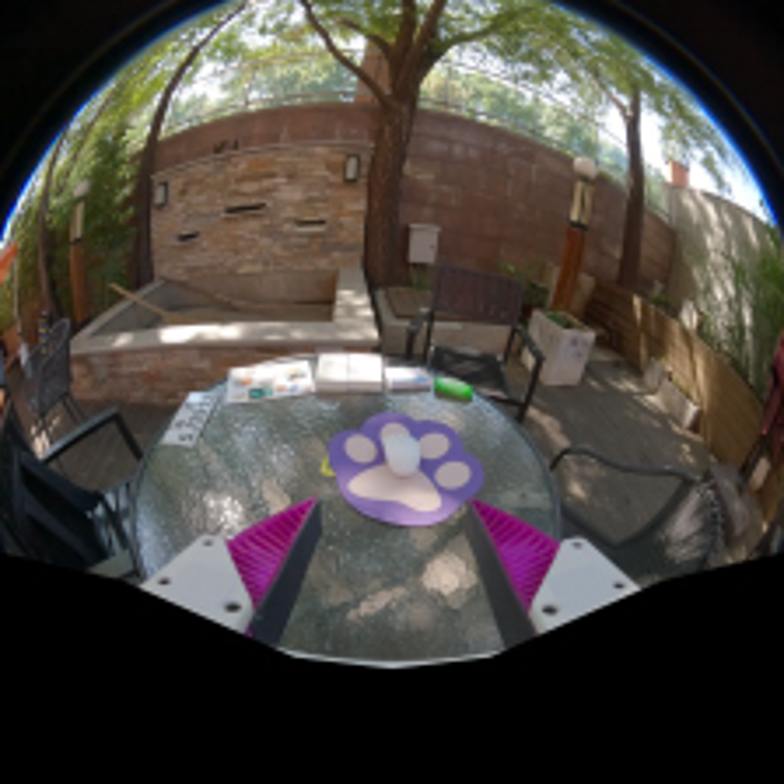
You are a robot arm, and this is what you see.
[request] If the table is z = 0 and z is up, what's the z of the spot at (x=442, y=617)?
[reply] 0.0 centimeters
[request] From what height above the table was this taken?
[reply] 40.2 centimeters
